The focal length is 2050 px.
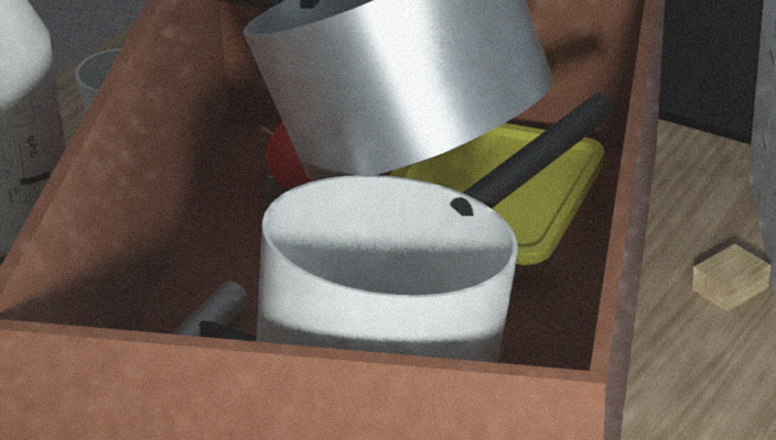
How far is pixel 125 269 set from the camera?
1.587 m

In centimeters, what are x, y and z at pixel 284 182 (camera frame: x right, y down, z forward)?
(-8.7, -3.1, 171.3)

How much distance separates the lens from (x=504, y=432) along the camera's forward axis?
4.129 ft

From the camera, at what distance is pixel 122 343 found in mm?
1271

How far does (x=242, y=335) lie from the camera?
1582mm

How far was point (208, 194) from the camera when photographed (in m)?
1.787

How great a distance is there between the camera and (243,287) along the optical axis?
5.495 ft

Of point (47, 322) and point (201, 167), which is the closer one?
point (47, 322)

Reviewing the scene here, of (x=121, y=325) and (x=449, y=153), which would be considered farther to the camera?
(x=449, y=153)

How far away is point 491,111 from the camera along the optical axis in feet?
4.644

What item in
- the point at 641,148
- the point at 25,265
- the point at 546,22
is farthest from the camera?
the point at 546,22

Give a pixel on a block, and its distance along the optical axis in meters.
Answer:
(731, 277), 1.634 meters

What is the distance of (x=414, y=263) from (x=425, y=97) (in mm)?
128

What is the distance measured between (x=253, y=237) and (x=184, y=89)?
5.41 inches

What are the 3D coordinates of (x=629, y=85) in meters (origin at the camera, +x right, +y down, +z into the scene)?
(0.210, -0.117, 1.787)

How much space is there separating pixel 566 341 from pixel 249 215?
31.7 cm

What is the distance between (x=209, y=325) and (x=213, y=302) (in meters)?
0.029

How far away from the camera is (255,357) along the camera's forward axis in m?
1.259
